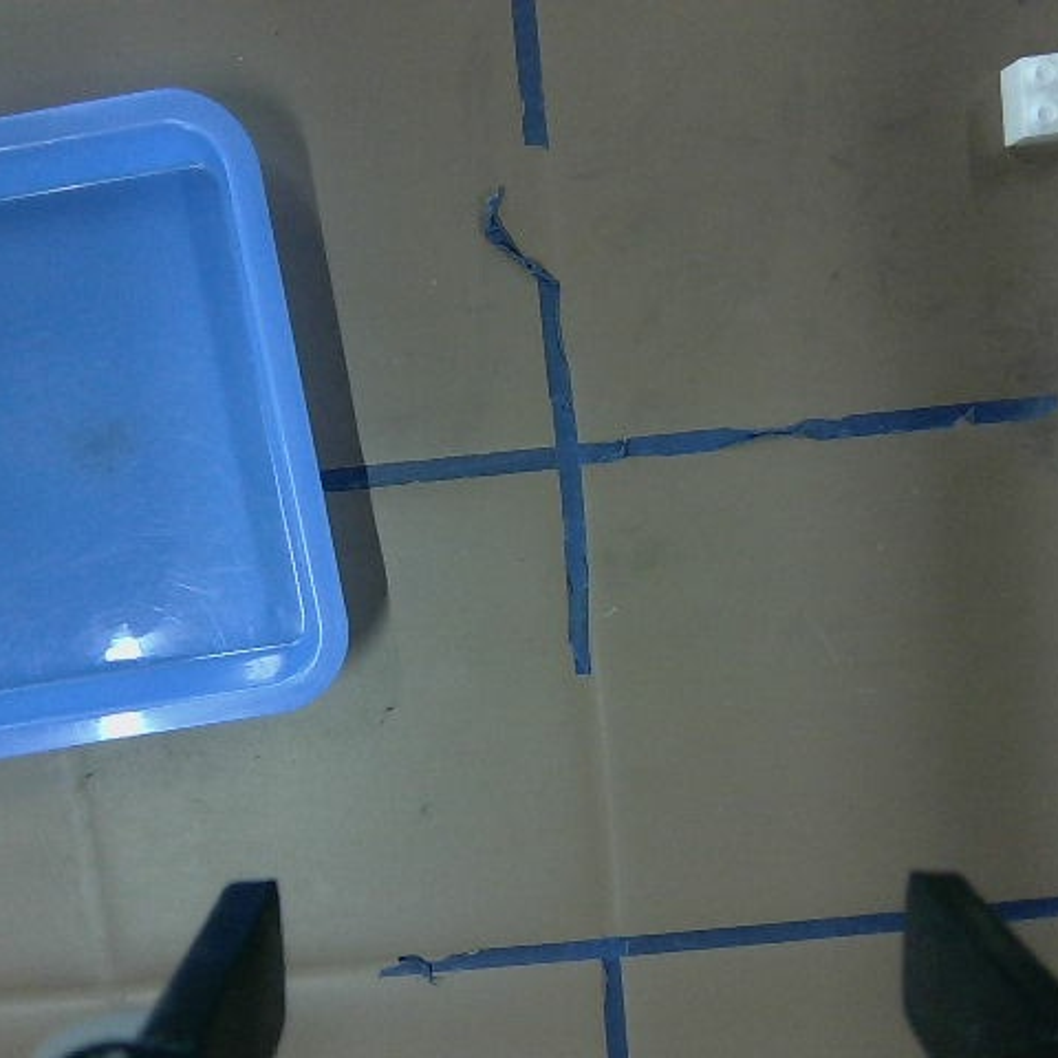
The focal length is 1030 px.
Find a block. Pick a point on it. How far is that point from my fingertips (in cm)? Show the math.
Where the fingertips would meet: at (586, 898), depth ≈ 16.0 cm
Block: at (1048, 89), depth ≈ 41.7 cm
Forward = object depth - fingertip depth = 41.7 - 16.0 = 25.7 cm
Right of the fingertips ≈ 20.7 cm
Down from the fingertips ≈ -23.7 cm
Straight-line distance = sqrt(forward^2 + right^2 + down^2) = sqrt(25.7^2 + 20.7^2 + (-23.7)^2) = 40.6 cm
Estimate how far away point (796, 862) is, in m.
0.488
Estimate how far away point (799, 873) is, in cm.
48.9
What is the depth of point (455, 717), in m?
0.479
